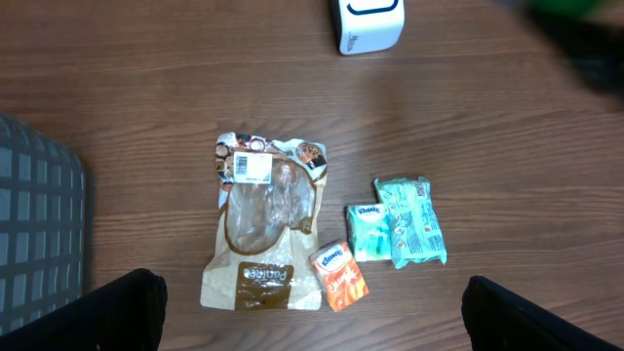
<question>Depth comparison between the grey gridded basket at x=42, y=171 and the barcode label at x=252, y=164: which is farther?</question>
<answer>I think the barcode label.</answer>
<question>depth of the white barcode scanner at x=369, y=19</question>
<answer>16.5 inches.</answer>
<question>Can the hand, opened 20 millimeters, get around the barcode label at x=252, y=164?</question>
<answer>No</answer>
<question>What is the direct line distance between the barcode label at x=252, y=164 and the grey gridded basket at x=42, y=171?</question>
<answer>Looks like 8.4 inches.</answer>
